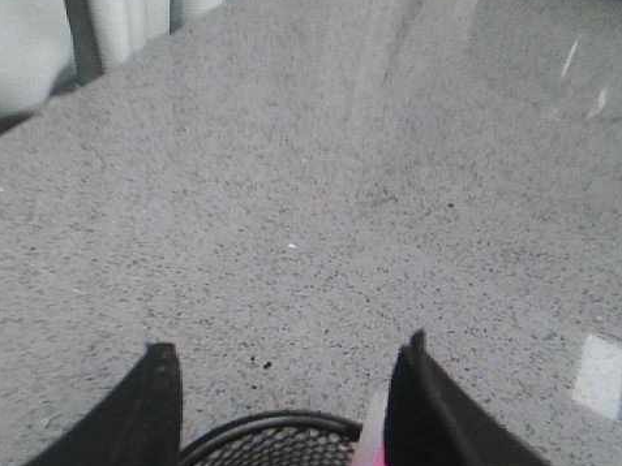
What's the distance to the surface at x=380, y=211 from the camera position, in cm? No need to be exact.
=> 39 cm, roughly.
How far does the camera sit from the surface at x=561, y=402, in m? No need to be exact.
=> It's about 0.31 m away.
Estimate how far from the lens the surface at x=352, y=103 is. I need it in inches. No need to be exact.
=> That's 18 in.
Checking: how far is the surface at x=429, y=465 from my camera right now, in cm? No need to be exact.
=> The camera is 9 cm from the surface at x=429, y=465.
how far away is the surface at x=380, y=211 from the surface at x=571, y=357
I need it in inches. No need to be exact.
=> About 5 in, straight-line.
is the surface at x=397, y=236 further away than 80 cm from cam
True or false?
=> False.
